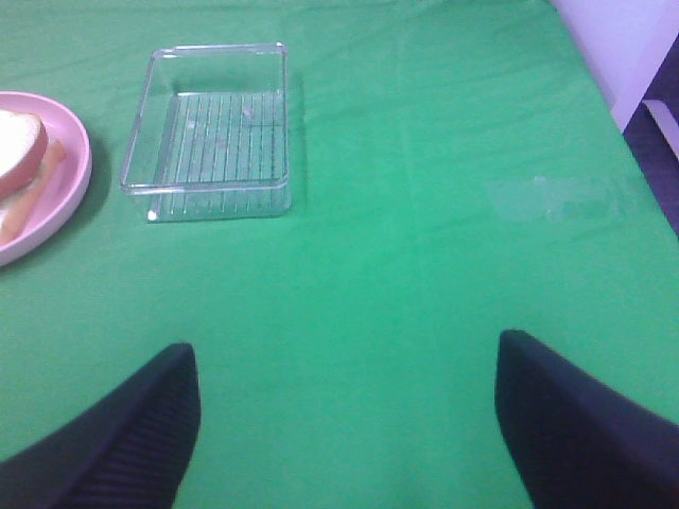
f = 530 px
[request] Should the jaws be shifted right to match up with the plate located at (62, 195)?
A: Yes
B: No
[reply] B
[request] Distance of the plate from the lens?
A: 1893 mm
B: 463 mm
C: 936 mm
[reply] B
